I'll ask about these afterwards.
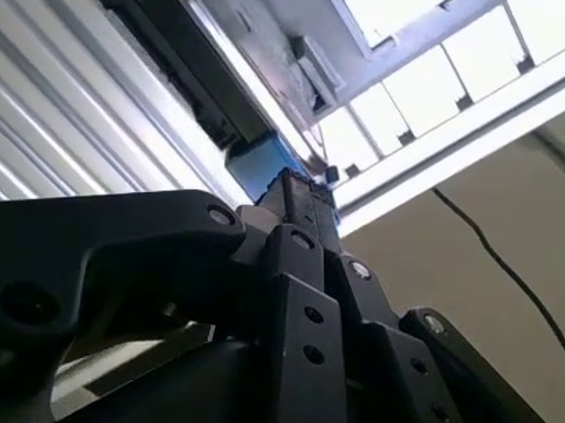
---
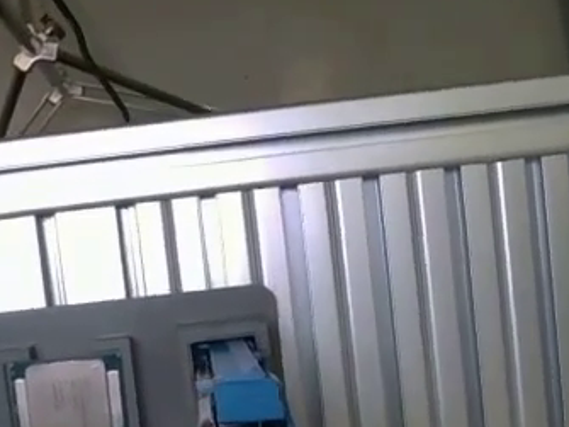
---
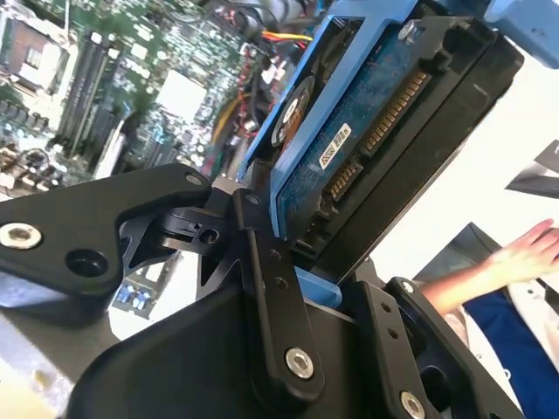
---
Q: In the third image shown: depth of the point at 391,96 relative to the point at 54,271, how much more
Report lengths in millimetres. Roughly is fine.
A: 31 millimeters.
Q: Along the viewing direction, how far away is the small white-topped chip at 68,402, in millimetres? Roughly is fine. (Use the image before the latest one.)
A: 286 millimeters.
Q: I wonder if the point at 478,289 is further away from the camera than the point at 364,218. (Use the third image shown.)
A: Yes.
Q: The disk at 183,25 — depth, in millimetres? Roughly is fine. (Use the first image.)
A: 158 millimeters.
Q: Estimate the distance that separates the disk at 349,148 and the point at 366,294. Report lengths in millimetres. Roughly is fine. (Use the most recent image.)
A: 41 millimeters.
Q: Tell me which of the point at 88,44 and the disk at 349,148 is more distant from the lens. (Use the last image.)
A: The point at 88,44.
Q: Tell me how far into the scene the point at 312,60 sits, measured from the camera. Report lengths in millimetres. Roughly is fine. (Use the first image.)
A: 299 millimeters.
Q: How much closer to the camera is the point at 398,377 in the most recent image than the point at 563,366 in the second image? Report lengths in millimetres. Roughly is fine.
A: 270 millimeters.
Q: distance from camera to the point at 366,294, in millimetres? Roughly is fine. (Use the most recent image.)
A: 96 millimeters.
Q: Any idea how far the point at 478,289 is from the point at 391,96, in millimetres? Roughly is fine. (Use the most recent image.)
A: 808 millimeters.
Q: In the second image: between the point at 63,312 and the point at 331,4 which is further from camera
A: The point at 331,4.
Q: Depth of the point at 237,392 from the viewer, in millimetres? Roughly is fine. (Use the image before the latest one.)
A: 178 millimeters.
